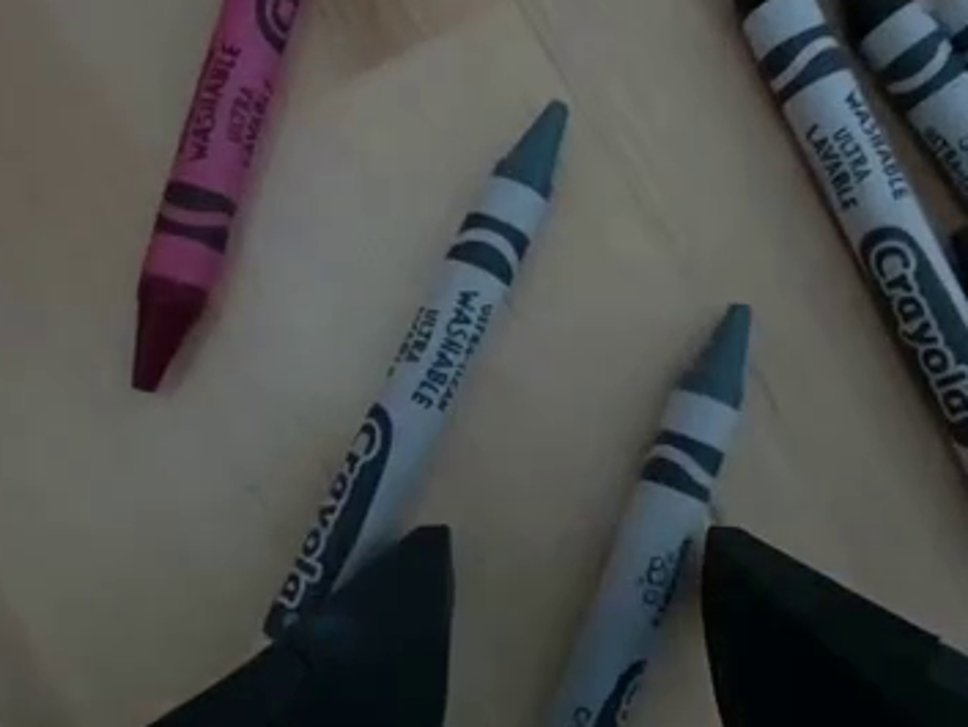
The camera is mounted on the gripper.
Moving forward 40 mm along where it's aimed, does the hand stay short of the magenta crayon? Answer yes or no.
No.
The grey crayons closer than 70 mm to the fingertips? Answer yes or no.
Yes.
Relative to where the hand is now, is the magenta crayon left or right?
left
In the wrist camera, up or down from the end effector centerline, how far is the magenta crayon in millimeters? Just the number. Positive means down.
-49
